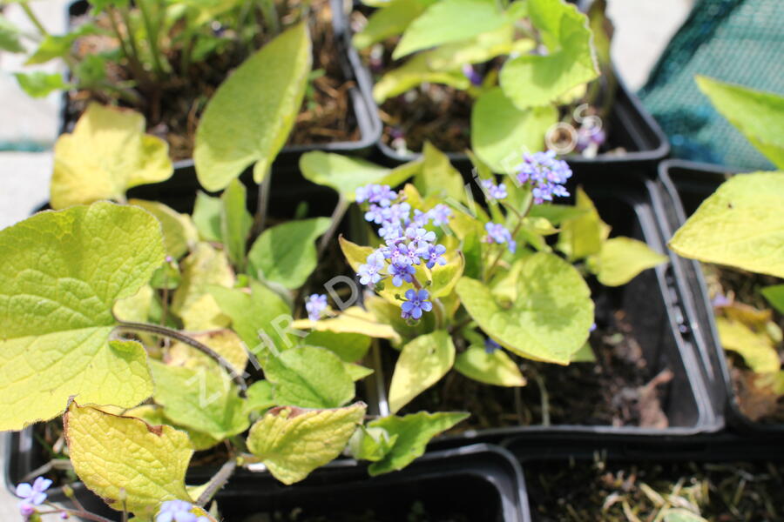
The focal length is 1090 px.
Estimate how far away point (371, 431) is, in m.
0.27
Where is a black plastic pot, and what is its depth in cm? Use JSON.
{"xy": [642, 317], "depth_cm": 34.4}
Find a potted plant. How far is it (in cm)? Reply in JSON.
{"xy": [519, 301], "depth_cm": 27.9}
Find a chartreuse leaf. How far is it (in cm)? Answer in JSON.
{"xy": [253, 111], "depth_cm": 30.9}
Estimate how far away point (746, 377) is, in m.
0.32
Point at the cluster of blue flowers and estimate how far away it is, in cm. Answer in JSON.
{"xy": [402, 244], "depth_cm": 24.3}
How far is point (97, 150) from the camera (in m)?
0.31
